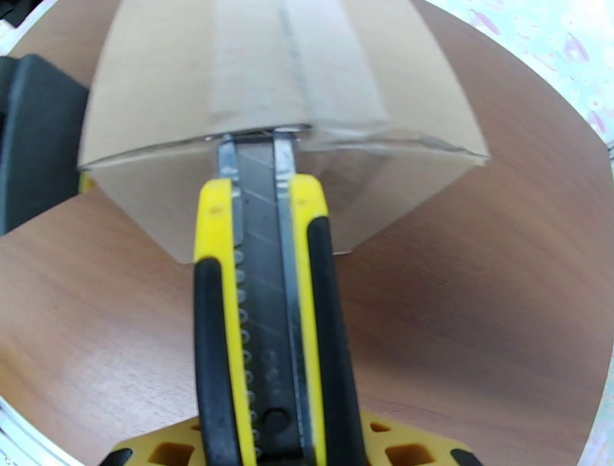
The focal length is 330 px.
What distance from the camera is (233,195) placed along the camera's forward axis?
73 mm

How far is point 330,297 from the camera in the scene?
63 mm

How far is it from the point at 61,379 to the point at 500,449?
1.375ft

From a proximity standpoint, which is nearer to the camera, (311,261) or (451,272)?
(311,261)

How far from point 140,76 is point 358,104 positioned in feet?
0.216

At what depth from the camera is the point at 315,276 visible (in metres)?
0.064

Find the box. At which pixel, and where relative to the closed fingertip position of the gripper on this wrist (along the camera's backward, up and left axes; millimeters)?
(154, 84), offset (12, 99, 44)

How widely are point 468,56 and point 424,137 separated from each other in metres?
0.389

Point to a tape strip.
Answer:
[315, 60]

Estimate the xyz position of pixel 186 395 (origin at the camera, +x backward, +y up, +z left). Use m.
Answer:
(-0.214, -0.104, 0.082)

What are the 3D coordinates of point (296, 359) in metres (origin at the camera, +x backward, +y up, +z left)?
(-0.065, -0.021, 0.000)

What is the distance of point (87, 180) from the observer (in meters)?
0.094

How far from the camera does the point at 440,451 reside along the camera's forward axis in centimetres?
6.1

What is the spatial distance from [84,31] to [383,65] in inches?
17.31

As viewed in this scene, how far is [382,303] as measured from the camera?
24.2 cm

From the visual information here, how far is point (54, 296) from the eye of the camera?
213 millimetres

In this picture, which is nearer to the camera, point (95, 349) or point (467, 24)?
point (95, 349)

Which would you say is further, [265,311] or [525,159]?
[525,159]

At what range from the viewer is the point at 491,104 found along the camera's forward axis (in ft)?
0.994
